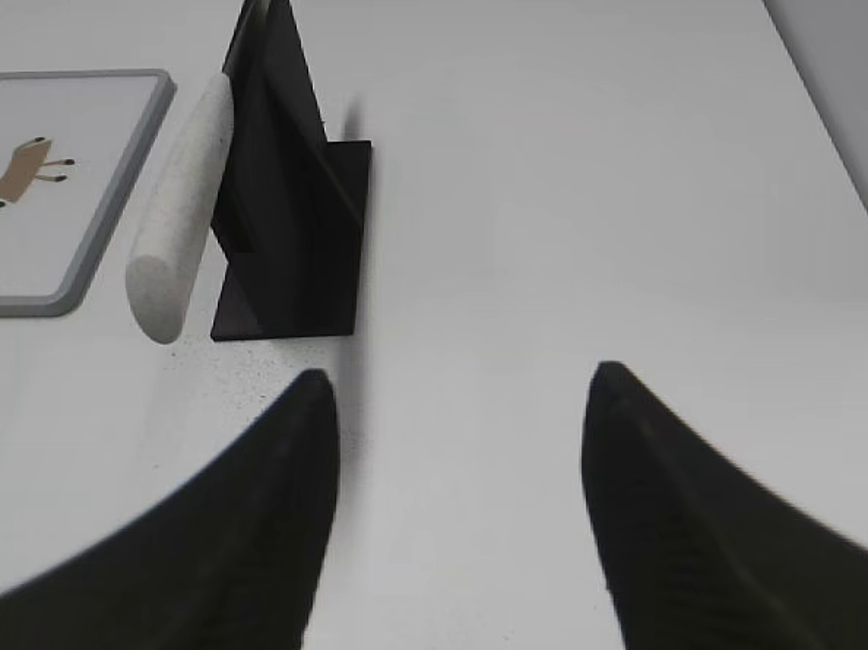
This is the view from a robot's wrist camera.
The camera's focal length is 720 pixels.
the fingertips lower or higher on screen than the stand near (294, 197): lower
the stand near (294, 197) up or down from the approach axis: down
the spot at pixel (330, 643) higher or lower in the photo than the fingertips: lower
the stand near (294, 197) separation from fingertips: 292 mm
